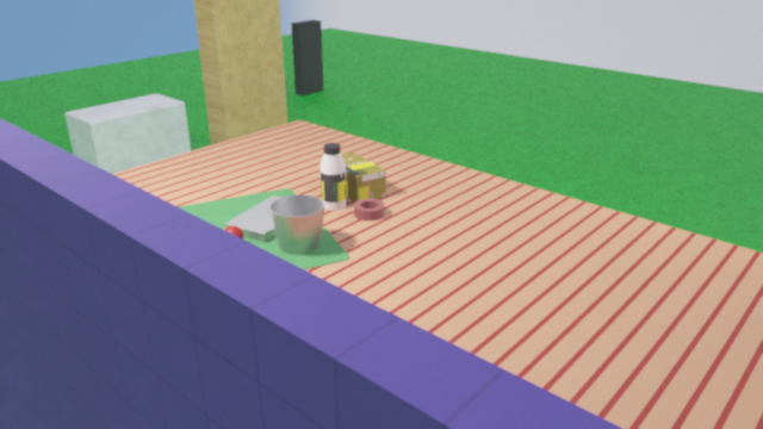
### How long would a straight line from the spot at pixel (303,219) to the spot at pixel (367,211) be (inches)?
6.6 inches

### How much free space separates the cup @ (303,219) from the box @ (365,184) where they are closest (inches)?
5.6 inches

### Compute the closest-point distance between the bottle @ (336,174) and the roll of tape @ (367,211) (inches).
1.1 inches

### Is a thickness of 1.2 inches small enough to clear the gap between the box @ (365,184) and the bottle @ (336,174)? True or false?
false

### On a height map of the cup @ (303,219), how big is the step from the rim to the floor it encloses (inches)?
2.4 inches

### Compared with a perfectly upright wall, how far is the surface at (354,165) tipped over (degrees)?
90 deg

